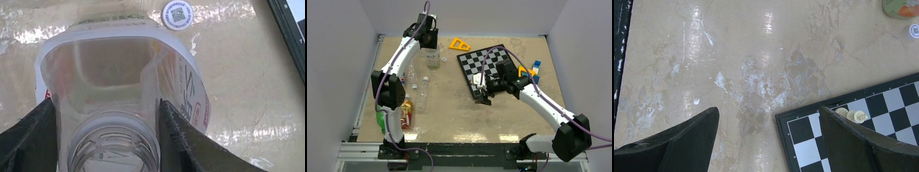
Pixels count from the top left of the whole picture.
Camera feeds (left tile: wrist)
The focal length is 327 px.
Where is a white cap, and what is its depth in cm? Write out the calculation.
Pixel: (176, 13)
Endpoints: (161, 15), (193, 15)
Size in pixels = 193 − 161 = 32 px
Physical size ≈ 3.0 cm
Distance from the camera = focal length × physical size ÷ size in pixels = 327 × 3.0 ÷ 32 = 30.7 cm
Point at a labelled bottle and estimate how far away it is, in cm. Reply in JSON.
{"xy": [105, 67], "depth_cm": 16.1}
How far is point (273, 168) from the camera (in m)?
0.328
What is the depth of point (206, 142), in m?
0.092
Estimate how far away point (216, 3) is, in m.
0.316
